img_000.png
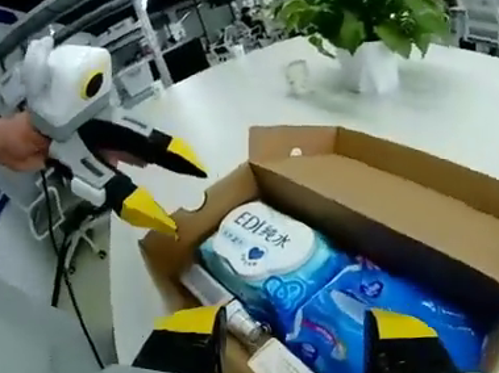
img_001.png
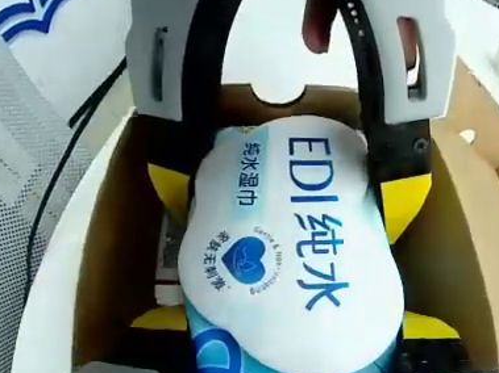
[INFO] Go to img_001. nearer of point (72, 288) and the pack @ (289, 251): pack @ (289, 251)
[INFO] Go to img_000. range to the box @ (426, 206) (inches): 8.8
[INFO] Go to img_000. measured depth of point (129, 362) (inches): 9.6
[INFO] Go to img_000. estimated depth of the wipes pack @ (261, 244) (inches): 9.5
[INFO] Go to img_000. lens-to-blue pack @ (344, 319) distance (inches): 6.5
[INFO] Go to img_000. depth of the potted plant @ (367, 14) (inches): 16.8
